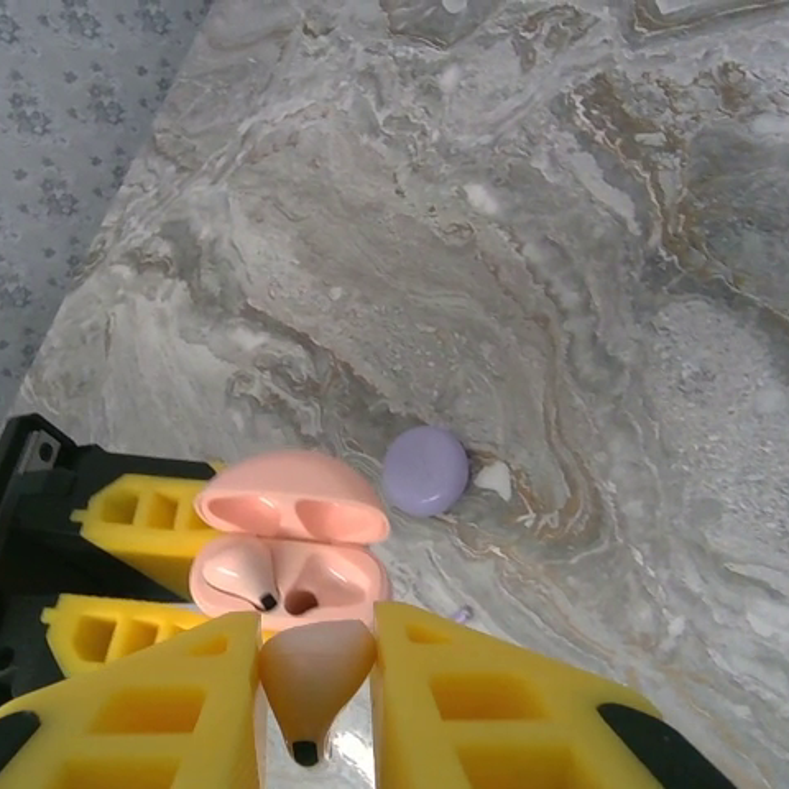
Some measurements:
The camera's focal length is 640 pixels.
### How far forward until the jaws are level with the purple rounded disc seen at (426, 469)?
Around 22.3 centimetres

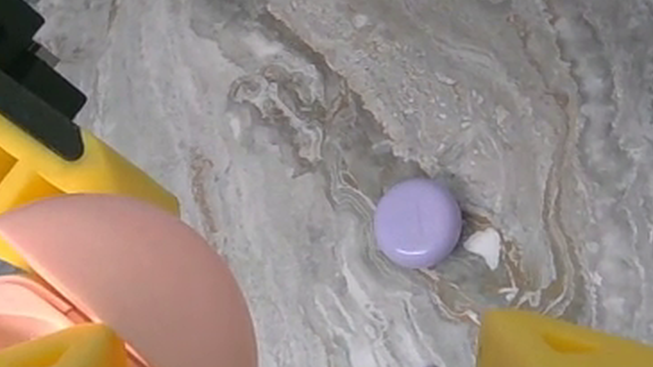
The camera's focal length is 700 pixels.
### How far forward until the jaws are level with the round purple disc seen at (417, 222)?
Around 23.6 centimetres

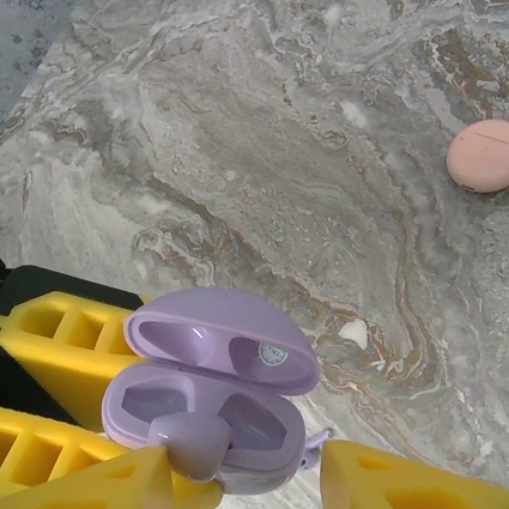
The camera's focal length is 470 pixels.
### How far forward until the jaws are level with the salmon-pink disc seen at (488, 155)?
Around 24.0 centimetres

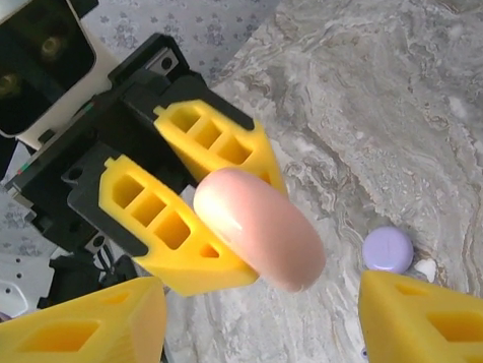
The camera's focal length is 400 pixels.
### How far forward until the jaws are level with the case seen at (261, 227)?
Around 1.8 centimetres

